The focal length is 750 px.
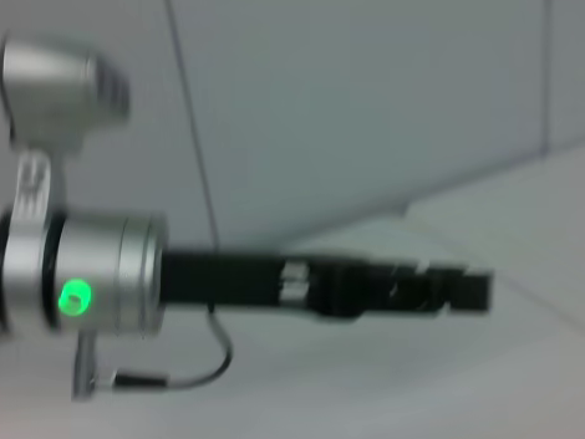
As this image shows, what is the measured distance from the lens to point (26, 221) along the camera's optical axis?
1.097ft

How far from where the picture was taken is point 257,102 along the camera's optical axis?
70.2cm

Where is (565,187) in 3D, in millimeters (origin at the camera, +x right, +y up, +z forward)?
(272, 32, 761)

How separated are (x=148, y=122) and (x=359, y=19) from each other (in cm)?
21.6

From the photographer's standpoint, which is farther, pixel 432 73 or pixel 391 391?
pixel 432 73

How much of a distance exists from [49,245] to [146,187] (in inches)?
14.64

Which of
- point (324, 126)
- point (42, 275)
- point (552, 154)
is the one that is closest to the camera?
point (42, 275)

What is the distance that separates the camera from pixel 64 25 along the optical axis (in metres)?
0.613

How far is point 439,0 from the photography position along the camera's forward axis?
719mm

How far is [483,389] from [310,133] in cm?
31.5

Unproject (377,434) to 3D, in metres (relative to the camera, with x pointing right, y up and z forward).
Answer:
(0.055, -0.139, 0.492)

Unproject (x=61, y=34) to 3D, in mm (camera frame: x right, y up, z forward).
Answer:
(-189, 152, 615)

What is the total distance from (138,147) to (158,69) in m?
0.074

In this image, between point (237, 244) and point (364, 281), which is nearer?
point (364, 281)

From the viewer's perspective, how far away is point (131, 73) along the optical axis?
0.648 m

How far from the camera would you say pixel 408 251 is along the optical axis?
27.28 inches

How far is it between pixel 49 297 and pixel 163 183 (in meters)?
0.383

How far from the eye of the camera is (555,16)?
77.0 centimetres

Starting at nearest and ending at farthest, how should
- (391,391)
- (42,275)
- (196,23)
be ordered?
(42,275) < (391,391) < (196,23)

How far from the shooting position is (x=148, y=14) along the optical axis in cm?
63.2

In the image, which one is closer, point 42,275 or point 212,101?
point 42,275

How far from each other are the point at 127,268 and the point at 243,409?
233 millimetres

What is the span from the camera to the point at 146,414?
21.37 inches
